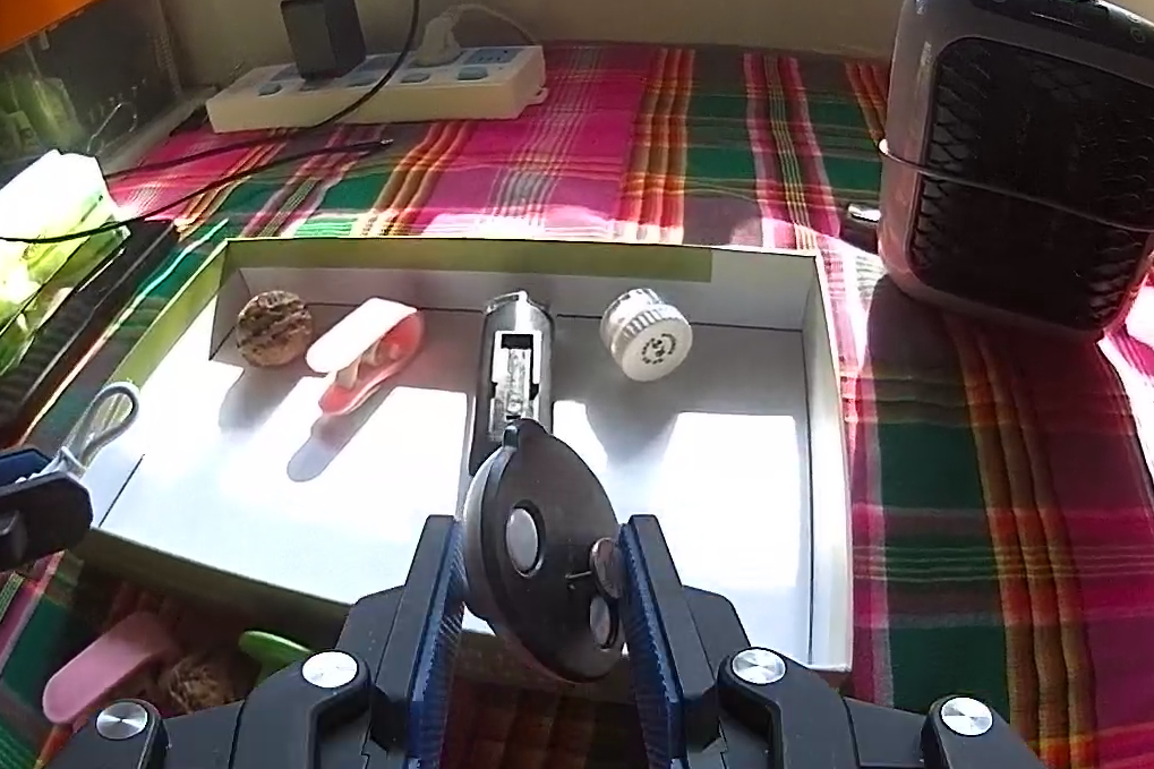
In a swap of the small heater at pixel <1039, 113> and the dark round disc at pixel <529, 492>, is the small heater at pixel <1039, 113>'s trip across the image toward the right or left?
Left
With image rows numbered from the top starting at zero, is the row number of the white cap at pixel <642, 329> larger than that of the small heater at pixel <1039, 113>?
Yes
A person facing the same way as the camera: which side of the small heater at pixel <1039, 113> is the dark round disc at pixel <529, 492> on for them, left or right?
Left
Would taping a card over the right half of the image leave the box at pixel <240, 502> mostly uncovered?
Yes
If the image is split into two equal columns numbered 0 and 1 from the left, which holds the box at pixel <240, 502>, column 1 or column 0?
Column 0
